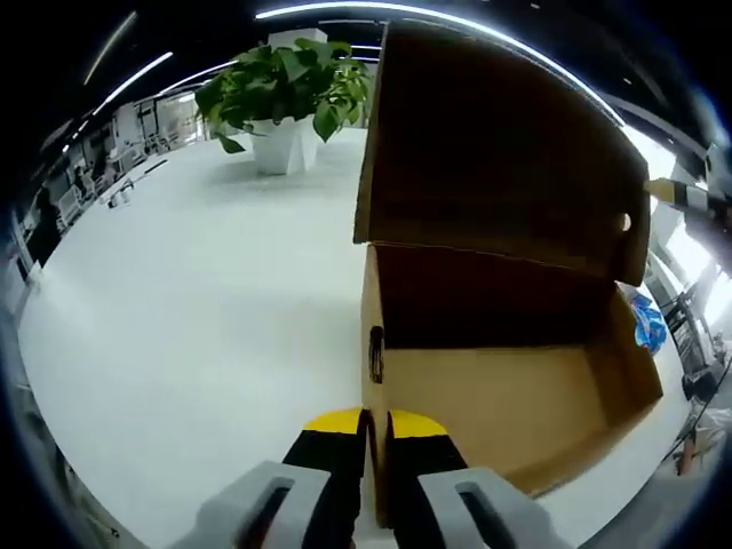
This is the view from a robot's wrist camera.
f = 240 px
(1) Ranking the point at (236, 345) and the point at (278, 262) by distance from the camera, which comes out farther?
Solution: The point at (278, 262) sits farther back.
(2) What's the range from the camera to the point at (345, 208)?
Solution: 13.5 in from the camera.
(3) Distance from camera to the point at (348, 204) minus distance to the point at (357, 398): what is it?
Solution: About 7.0 in.
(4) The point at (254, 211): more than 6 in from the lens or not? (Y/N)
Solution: Y
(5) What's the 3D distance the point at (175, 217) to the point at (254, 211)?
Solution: I'd say 6.7 in.
